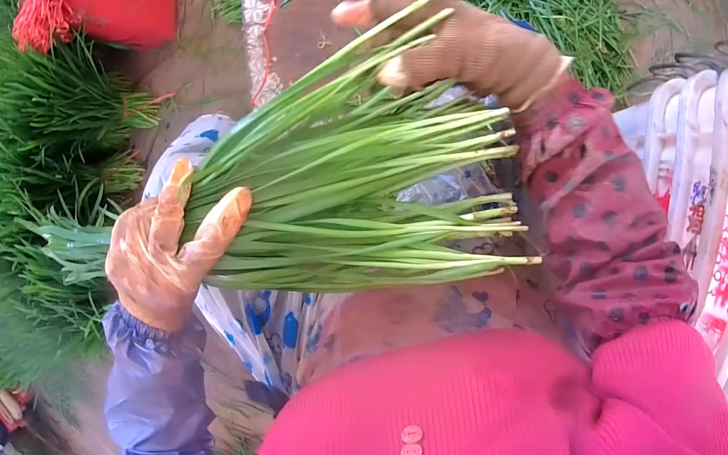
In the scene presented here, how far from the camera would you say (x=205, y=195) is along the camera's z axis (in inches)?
9.61

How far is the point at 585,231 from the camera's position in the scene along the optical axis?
0.246m

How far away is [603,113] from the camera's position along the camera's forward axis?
21.2 centimetres

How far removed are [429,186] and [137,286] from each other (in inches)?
11.85

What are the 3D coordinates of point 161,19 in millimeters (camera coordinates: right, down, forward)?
(-551, -545, 771)

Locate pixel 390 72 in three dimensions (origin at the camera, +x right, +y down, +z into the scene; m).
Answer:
(0.018, -0.105, 0.236)

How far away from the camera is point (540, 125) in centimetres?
24.4

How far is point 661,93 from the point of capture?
40.2 centimetres

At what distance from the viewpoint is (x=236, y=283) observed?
0.860ft

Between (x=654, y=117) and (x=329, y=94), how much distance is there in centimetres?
49.2

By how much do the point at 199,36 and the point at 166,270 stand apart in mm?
844

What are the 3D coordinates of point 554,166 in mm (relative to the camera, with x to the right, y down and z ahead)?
(146, -45, 256)

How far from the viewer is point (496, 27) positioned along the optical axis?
22.2 centimetres

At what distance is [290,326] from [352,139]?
10.00 inches

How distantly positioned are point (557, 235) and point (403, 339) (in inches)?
6.00

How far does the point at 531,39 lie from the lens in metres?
0.221

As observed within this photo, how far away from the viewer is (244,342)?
0.417 metres

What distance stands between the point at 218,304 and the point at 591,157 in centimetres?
39.9
